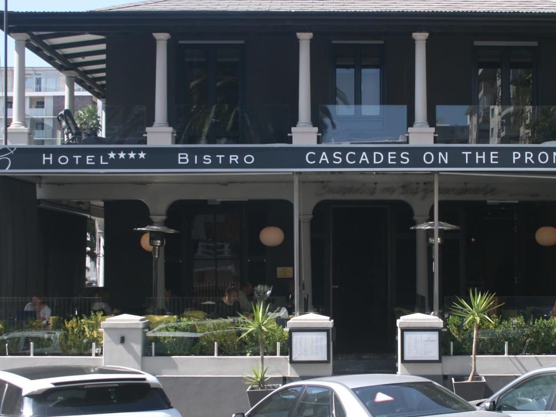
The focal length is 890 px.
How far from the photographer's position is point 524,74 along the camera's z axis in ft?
60.0

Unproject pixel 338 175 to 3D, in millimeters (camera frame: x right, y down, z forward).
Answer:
(1105, -596, 16081)

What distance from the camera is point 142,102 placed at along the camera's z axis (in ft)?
62.0

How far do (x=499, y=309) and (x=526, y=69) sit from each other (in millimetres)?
6399

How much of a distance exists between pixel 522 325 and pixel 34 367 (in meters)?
7.54

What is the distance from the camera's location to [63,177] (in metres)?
16.9

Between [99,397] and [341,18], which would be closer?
[99,397]

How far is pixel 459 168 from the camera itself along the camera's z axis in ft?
47.0

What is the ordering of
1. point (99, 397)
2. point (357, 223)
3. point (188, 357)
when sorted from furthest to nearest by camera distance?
point (357, 223) → point (188, 357) → point (99, 397)

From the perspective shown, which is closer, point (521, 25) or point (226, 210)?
point (521, 25)

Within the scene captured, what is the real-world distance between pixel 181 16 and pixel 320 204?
16.2ft

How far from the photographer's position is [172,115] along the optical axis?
1846cm

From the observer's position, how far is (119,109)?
16.5 m

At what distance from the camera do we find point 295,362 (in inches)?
503

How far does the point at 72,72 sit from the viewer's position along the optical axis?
2097 cm

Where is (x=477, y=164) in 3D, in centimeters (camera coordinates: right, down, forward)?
(325, -72, 1429)

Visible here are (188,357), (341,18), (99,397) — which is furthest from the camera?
(341,18)

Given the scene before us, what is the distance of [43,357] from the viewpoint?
13648 mm

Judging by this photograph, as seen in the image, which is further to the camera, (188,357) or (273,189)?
(273,189)

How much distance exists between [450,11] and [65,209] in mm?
9079

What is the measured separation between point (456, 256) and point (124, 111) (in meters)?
7.60

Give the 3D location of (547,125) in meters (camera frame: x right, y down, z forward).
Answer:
(4.78, -1.48, 15.51)

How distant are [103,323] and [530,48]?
34.6ft
